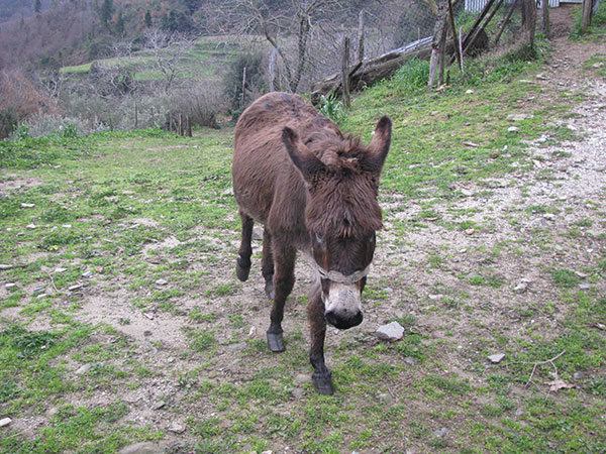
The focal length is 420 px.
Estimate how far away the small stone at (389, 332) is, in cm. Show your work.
Edges: (375, 334), (404, 328)
Real size ≈ 24.5 cm
Apparent size = √((404 − 375)² + (334 − 328)²) = 30 px
Distance from the camera = focal length × real size / apparent size = 420 × 24.5 / 30 = 343.0 cm
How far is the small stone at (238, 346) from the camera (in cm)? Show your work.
Edges: (228, 348), (247, 344)
Real size ≈ 16.3 cm
Apparent size = √((247 − 228)² + (348 − 344)²) = 19 px
Distance from the camera = focal length × real size / apparent size = 420 × 16.3 / 19 = 360.3 cm
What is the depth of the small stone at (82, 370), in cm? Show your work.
Edges: (76, 375), (89, 363)
Real size ≈ 12.8 cm
Apparent size = √((89 − 76)² + (375 − 363)²) = 18 px
Distance from the camera = focal length × real size / apparent size = 420 × 12.8 / 18 = 298.7 cm
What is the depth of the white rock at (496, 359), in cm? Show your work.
Edges: (487, 359), (505, 355)
Real size ≈ 13.9 cm
Apparent size = √((505 − 487)² + (359 − 355)²) = 18 px
Distance from the camera = focal length × real size / apparent size = 420 × 13.9 / 18 = 324.3 cm
